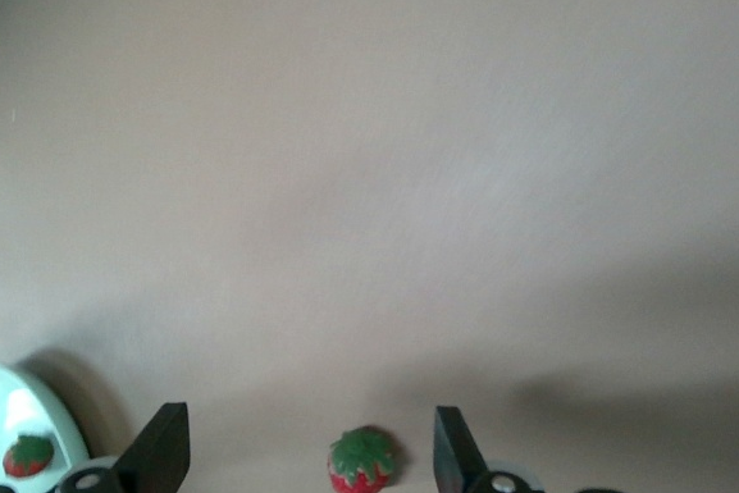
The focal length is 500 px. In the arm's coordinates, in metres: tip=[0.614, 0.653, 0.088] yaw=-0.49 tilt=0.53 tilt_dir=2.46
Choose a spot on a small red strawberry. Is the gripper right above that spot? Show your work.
Small red strawberry: pixel (30, 455)
Going straight down, the gripper lands at: (417, 359)
Offset right in the picture: about -0.298 m
Offset up in the picture: about -0.101 m
Picture right, in the arm's axes = (cos(yaw), sin(yaw)) = (cos(-0.49), sin(-0.49)) = (0.882, -0.471)
Picture up, in the arm's axes = (-sin(yaw), cos(yaw)) = (0.471, 0.882)
Move = offset right * picture right + offset up * picture up = -0.298 * (0.882, -0.471) + (-0.101) * (0.471, 0.882) = (-0.310, 0.051) m
Goal = tip + move = (0.614, 0.653) + (-0.310, 0.051) = (0.304, 0.704) m
Distance to move = sqrt((-0.310)^2 + 0.051^2) = 0.314 m
Lined up (within 0.02 m)? 0.314 >= 0.02, so no
